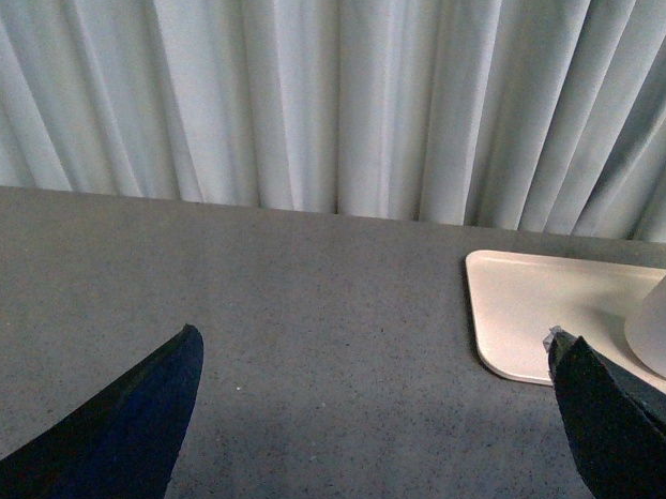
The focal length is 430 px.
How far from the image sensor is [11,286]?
1.701ft

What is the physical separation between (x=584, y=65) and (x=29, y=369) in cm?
69.7

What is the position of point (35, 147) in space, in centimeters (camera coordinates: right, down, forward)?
(-49.5, -17.1, 70.8)

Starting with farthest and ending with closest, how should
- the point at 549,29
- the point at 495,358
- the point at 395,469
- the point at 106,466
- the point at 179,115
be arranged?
the point at 179,115, the point at 549,29, the point at 495,358, the point at 395,469, the point at 106,466

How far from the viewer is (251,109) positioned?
63.6cm

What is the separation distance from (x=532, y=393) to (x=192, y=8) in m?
0.613

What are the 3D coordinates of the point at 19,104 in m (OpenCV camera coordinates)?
(-0.491, -0.227, 0.665)

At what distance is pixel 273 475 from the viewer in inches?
12.53

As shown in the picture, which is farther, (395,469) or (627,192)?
(627,192)

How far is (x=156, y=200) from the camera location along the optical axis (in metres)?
0.761

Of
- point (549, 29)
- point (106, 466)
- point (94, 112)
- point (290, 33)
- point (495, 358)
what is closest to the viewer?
point (106, 466)

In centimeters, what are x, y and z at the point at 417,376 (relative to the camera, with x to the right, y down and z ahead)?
(8.0, 12.1, 40.6)

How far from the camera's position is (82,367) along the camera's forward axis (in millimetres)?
405

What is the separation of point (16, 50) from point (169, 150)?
248mm

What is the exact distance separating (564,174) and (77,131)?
0.763 meters

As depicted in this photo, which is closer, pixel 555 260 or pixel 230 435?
pixel 230 435

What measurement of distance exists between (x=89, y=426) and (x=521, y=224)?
704 mm

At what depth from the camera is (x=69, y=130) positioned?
0.699 meters

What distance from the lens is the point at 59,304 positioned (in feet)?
1.606

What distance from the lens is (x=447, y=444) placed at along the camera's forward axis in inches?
13.55

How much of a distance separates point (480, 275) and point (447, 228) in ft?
0.470

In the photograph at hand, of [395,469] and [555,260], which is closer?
[395,469]

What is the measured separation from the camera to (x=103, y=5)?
57.7 cm
